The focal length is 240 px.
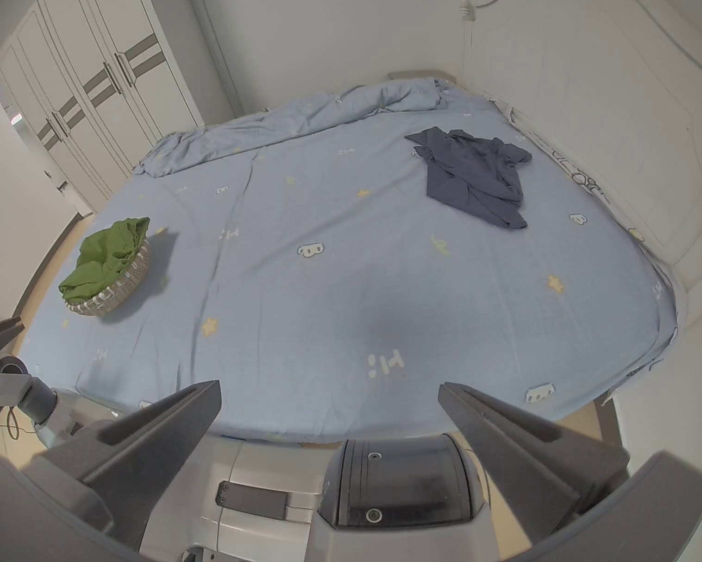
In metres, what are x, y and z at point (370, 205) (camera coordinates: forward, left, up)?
(0.511, -0.045, 0.164)

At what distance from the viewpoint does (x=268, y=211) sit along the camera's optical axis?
543 mm

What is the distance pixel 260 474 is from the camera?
22.4 centimetres

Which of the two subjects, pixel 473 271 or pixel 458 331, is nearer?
pixel 458 331

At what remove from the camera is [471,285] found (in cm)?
36.9

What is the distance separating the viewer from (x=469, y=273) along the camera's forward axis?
382 millimetres

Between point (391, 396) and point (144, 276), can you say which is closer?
point (391, 396)

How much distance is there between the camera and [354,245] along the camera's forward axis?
1.465ft

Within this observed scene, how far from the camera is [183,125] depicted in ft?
3.581

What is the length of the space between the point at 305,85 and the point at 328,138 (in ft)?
3.772

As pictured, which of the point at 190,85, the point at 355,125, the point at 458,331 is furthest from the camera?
the point at 190,85

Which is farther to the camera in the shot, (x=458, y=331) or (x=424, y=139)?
(x=424, y=139)

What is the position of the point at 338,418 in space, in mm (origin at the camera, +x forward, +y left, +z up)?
(279, 13, -173)

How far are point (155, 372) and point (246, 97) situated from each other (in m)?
1.951

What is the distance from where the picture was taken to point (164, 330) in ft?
1.231

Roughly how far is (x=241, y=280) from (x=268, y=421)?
0.260m

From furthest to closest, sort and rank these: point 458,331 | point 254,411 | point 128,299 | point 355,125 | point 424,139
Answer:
point 355,125, point 424,139, point 128,299, point 458,331, point 254,411

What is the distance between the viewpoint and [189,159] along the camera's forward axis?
0.823m

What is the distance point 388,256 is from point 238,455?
0.380 m

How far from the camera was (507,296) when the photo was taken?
13.71 inches

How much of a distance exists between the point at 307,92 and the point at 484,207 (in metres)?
1.689

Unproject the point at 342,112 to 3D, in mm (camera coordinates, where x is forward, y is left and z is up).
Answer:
(807, 19, 654)

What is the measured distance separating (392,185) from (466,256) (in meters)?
0.256
